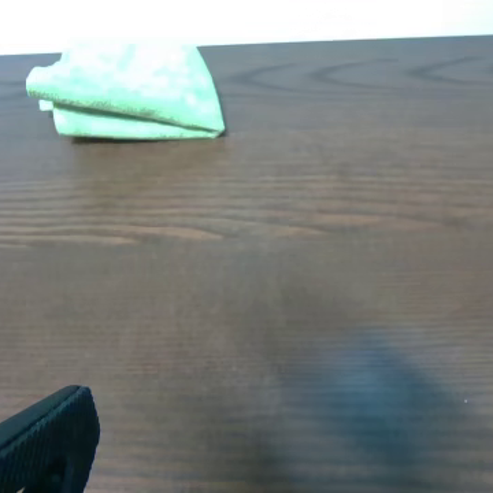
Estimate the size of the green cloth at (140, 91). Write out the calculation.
Physical size ≈ 15.2 cm
Edges: (28, 91), (215, 91)
Size in pixels = 215 − 28 = 187 px
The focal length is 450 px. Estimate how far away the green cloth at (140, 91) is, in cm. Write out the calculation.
Depth = focal length × physical size ÷ size in pixels = 450 × 15.2 ÷ 187 = 36.6 cm
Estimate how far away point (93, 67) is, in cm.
37.6
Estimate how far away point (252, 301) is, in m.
0.281
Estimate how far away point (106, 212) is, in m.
0.344
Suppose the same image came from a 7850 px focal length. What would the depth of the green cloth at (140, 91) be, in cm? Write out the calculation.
Depth = focal length × physical size ÷ size in pixels = 7850 × 15.2 ÷ 187 = 638.1 cm
